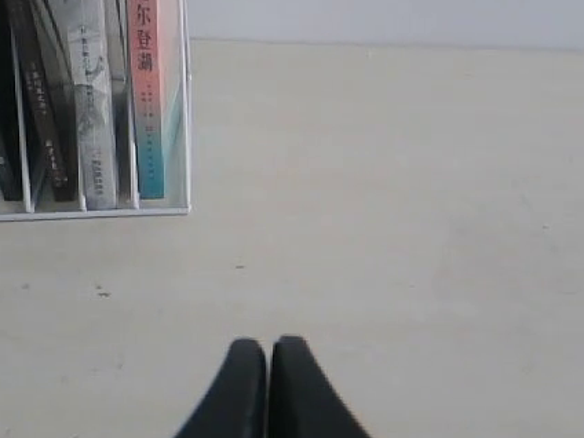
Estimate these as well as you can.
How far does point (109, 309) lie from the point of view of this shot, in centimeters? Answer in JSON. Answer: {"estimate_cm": 37.0}
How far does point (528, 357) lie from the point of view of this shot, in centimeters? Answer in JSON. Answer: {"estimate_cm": 35.8}
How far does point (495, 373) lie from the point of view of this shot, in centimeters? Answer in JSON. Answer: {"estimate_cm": 34.7}
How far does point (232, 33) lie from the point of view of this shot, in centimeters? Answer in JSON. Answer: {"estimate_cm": 65.7}
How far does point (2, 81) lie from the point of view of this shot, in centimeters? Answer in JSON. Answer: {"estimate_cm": 40.3}
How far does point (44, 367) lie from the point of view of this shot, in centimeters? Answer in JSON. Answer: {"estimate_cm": 33.6}
